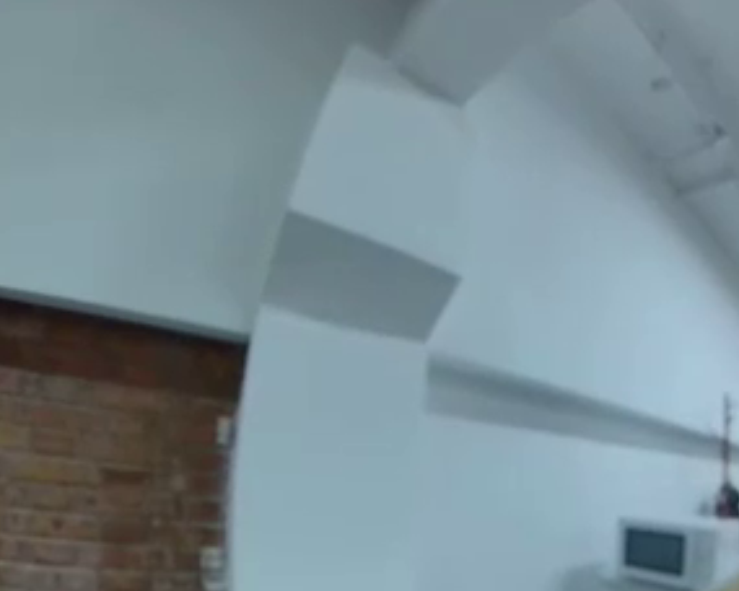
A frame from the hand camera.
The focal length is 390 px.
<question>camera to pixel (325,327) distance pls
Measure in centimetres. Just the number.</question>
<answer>94</answer>
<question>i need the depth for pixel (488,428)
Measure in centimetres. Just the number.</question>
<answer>122</answer>
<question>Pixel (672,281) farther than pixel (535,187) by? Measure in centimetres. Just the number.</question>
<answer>37</answer>
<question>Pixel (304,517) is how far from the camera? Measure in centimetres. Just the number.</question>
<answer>78</answer>
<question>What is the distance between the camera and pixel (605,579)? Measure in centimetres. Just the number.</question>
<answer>97</answer>
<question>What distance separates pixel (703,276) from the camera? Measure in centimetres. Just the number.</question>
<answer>210</answer>
